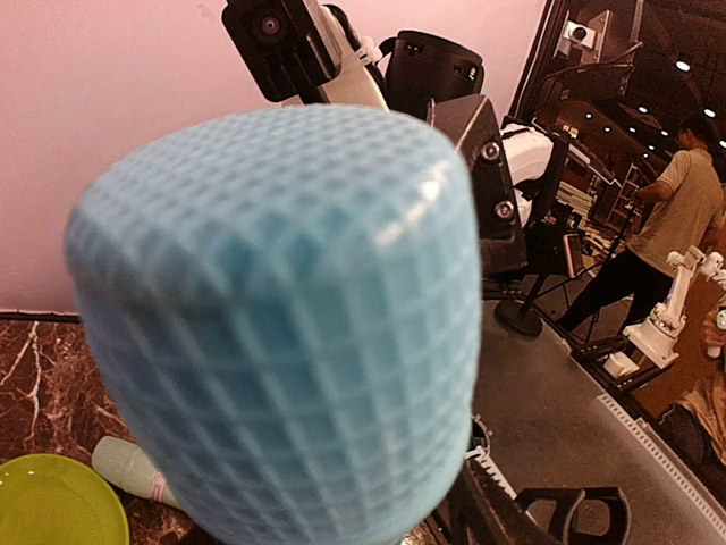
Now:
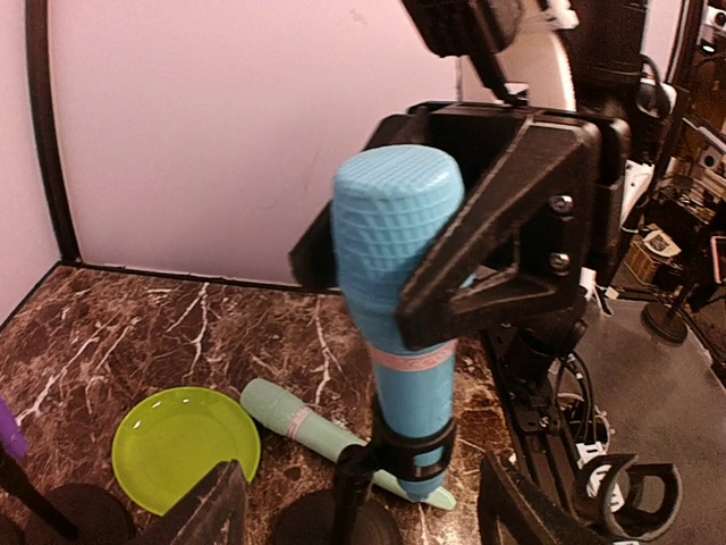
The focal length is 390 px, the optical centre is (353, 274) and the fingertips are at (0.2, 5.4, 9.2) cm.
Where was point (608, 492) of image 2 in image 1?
[564, 530]
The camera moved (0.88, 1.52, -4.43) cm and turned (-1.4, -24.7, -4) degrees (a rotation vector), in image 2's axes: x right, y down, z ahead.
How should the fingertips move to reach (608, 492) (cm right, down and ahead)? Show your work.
Match in image 1: (564, 530)
Lens distortion: noticeable, but triangulation still works here
With the camera's turn undone = (564, 530) rotated by (1.4, 24.7, 4) degrees = (831, 651)
Shift in x = 831 − 608 = 223 px
Pixels from centre = 831 − 353 = 478 px
Depth = (focal length × move right − pixels from centre × move ahead) / shift = (390 × 0.88 − 478 × (-4.43)) / 223 = (343.2 − (-2117.54)) / 223 = 2460.74 / 223 = 11.0 cm
Right of the camera ≈ 9.7 cm
Down from the camera ≈ 8.3 cm
From the fingertips = (right, down, depth) − fingertips = (9.7, 8.3, 11.0) − (0.2, 5.4, 9.2) = (9.5, 2.9, 1.8) cm
Would the fingertips close on that exact spot? no
